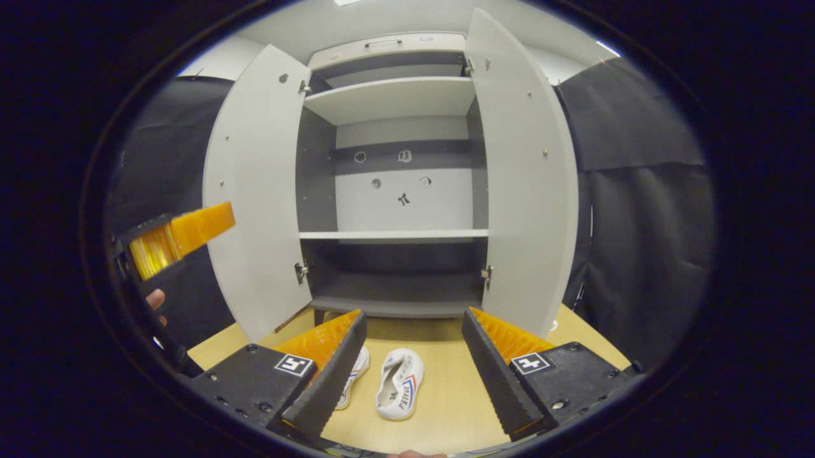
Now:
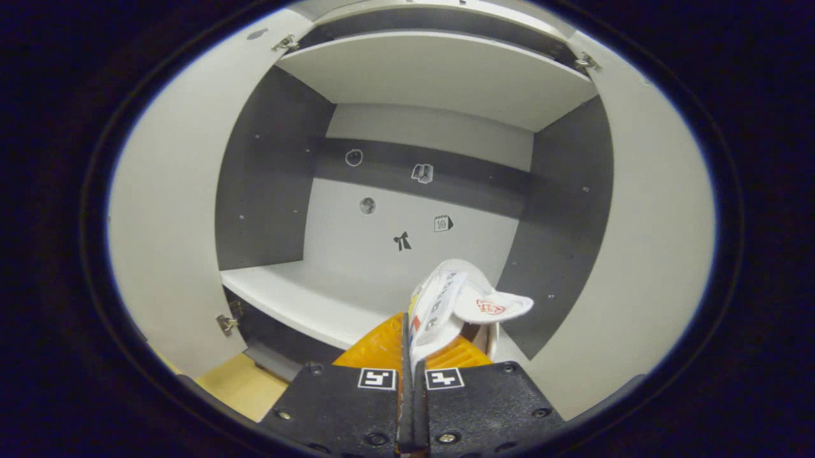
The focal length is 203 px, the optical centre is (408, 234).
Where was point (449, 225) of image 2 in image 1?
[429, 182]
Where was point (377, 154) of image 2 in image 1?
[374, 152]
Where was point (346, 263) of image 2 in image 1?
[372, 225]
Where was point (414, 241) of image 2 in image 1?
[411, 197]
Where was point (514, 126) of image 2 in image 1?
[451, 115]
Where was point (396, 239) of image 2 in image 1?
[399, 199]
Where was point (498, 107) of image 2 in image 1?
[436, 107]
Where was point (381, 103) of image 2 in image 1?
[366, 120]
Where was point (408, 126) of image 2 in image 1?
[387, 131]
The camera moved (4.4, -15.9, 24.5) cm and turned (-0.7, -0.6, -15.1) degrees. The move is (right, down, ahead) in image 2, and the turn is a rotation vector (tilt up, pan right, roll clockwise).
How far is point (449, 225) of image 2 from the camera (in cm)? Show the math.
Same point in image 1: (429, 182)
Lens distortion: too large to triangulate
Depth ≈ 42.1 cm
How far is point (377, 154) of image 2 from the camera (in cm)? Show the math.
Same point in image 1: (374, 152)
Lens distortion: too large to triangulate
Depth ≈ 41.7 cm
